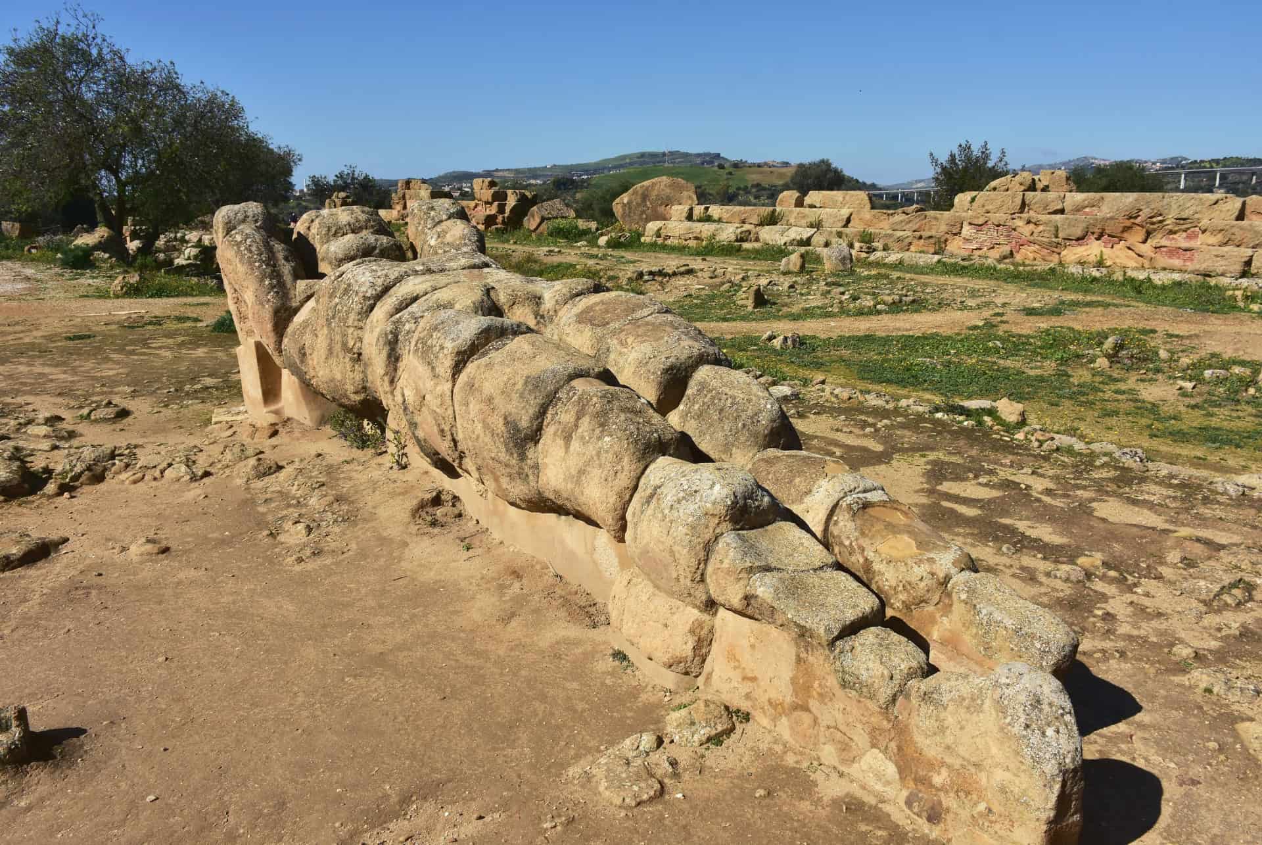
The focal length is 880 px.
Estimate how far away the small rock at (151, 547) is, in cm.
677.0
